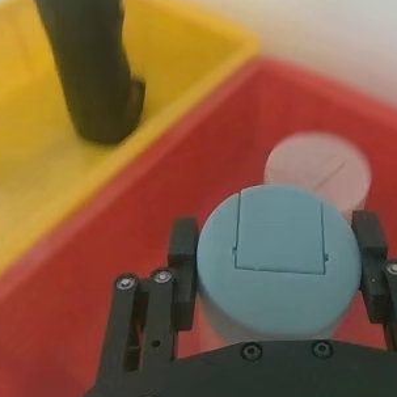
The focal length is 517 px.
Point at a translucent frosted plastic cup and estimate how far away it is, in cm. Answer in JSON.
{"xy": [318, 169], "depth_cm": 23.6}
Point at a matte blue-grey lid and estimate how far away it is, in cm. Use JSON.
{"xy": [271, 251], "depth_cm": 15.3}
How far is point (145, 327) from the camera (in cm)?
13.1
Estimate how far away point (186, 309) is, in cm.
14.2
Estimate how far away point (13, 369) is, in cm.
22.7
